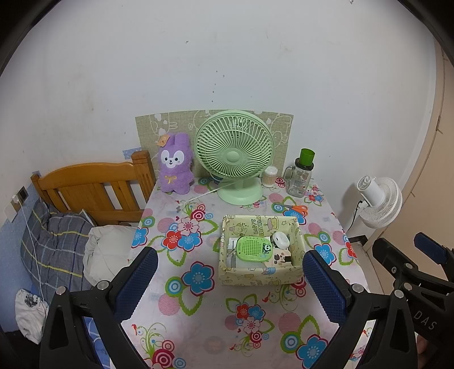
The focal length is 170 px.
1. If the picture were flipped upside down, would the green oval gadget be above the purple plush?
yes
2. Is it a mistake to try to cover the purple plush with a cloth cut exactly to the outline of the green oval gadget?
yes
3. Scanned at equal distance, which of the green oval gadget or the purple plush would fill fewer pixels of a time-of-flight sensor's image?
the green oval gadget
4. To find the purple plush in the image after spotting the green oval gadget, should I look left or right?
left
